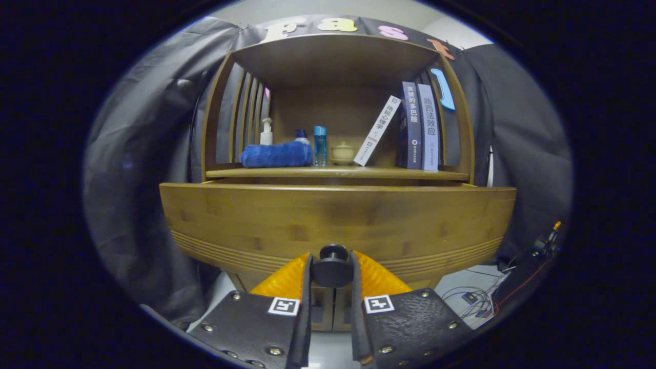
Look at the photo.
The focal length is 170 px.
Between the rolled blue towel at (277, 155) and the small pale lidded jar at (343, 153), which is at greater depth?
The small pale lidded jar, by depth.
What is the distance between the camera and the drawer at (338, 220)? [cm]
16 cm or so.
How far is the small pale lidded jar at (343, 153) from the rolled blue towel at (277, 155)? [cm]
Around 21 cm, point to point.
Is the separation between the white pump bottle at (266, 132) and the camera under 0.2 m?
No.
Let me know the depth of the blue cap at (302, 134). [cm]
Roughly 54 cm from the viewpoint.
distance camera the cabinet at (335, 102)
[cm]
Somewhere near 56 cm.
